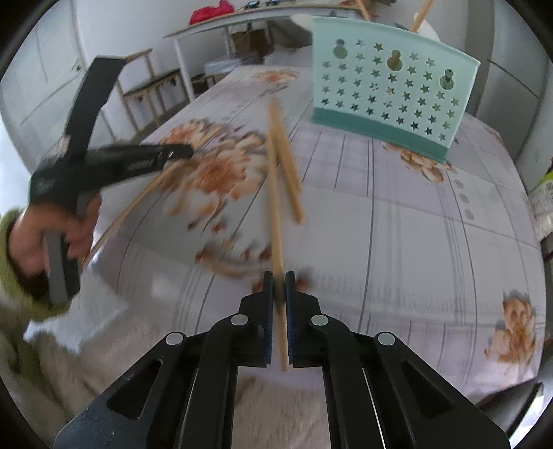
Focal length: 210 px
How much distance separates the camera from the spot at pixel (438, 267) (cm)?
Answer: ~12.6 cm.
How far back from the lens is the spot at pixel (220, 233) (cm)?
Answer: ~15.4 cm.
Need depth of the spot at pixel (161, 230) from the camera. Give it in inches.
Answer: ~6.2 in.
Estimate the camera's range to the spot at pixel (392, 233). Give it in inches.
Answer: ~5.8 in.
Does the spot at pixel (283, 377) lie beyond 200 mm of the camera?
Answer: No.
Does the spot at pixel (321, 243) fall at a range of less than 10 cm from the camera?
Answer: No.
